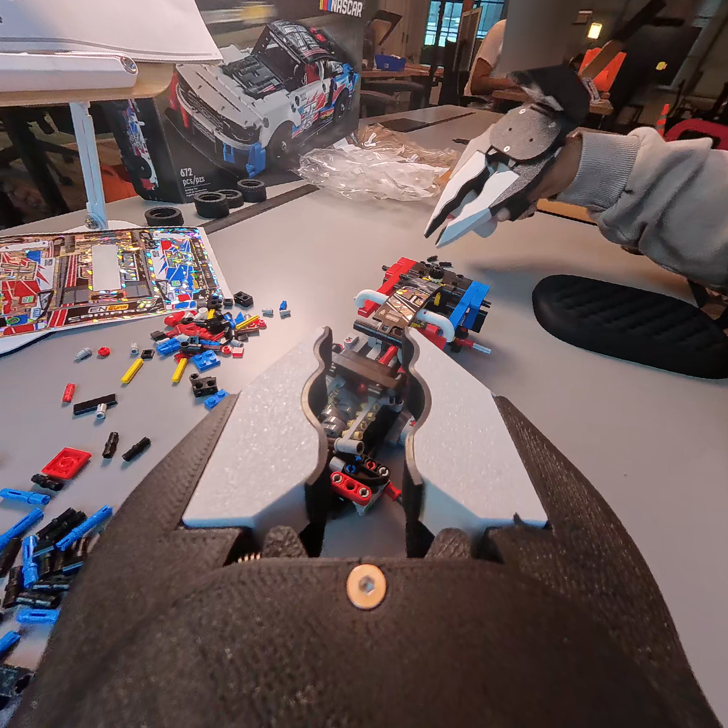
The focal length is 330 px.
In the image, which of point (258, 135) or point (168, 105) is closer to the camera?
point (168, 105)

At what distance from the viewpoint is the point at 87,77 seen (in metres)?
0.256

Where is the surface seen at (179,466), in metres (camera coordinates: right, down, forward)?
(-0.041, 0.023, 0.074)

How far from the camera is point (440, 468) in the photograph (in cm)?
7.3

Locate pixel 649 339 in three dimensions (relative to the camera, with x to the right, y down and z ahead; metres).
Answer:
(0.268, -0.023, 0.304)

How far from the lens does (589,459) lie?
22.8 cm

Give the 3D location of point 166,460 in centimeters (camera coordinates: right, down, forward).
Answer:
(-4.4, 2.2, 7.6)

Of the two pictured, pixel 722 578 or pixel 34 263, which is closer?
pixel 722 578

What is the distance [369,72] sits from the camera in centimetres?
276.4

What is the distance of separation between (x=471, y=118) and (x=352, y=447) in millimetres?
1495

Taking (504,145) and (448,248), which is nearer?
(504,145)

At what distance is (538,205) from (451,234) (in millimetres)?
364

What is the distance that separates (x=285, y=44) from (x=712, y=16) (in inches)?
271.35

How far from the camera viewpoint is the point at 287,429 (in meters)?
0.083

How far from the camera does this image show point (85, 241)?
35.5cm

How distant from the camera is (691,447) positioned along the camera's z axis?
242mm

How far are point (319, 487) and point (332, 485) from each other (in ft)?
0.353

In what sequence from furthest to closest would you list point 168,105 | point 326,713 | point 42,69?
point 168,105 → point 42,69 → point 326,713

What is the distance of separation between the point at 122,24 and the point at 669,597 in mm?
558

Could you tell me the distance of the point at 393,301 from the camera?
0.226 metres

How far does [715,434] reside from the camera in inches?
9.94

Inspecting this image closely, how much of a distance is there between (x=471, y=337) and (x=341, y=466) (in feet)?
0.653

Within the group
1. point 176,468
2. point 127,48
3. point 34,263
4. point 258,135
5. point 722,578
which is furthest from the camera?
point 258,135
